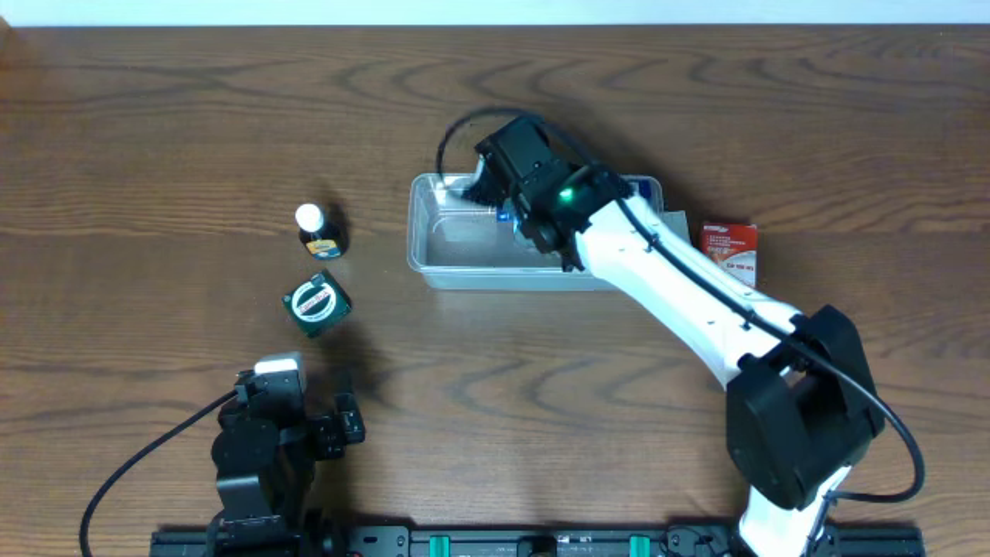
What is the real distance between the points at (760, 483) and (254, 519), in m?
0.409
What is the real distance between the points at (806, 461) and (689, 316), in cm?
12.3
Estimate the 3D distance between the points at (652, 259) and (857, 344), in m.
0.149
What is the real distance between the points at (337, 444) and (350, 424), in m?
0.024
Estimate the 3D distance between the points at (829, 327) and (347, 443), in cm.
50.7
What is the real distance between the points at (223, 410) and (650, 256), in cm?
46.5
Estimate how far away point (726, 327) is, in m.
0.480
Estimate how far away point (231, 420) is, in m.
0.733
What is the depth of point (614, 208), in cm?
56.8
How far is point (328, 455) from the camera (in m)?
0.743
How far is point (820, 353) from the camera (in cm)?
49.2
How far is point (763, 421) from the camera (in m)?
0.444
